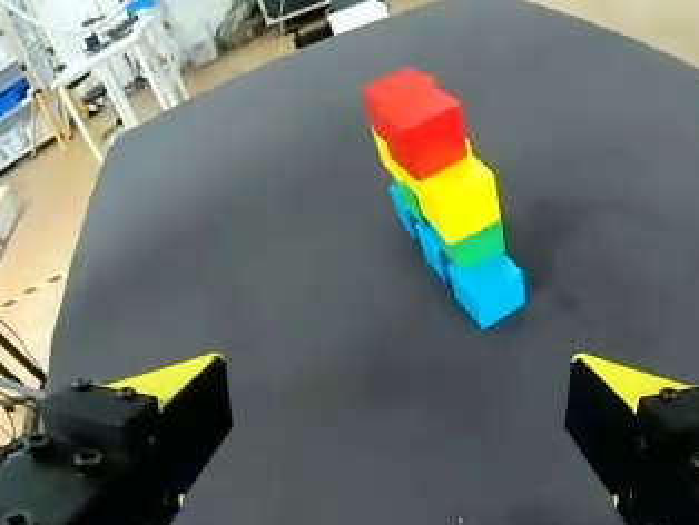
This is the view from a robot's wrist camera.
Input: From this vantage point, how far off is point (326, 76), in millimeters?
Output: approx. 576mm
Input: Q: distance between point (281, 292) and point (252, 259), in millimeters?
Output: approx. 50mm
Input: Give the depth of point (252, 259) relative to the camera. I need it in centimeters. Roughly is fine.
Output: approx. 36cm
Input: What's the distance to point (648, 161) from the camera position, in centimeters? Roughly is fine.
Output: approx. 29cm
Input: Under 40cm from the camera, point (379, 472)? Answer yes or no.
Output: yes
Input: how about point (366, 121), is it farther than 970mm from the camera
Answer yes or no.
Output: no
